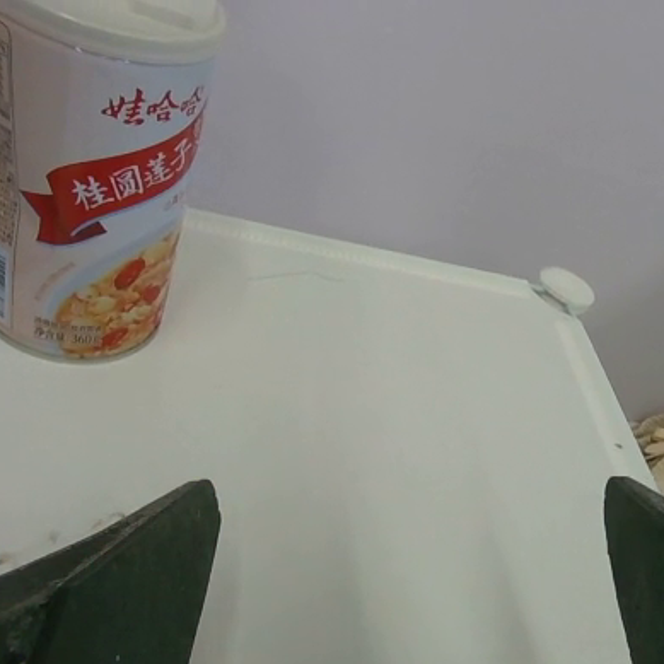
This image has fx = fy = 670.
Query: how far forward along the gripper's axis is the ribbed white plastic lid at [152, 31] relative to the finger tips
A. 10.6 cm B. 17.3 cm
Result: A
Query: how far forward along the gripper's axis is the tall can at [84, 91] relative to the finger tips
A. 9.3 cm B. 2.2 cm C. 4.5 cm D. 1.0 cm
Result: A
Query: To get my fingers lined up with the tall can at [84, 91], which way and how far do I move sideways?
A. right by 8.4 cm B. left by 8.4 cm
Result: B
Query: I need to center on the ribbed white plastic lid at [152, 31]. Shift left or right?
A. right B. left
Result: B
